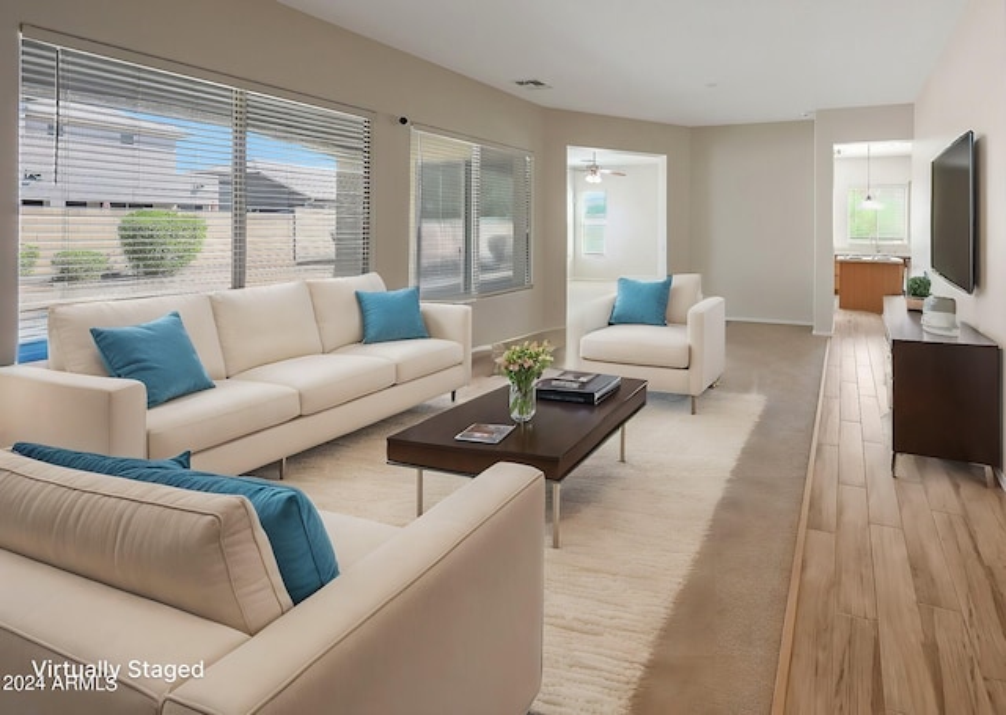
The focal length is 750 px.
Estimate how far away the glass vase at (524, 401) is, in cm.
320.5
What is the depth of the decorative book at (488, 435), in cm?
302.9
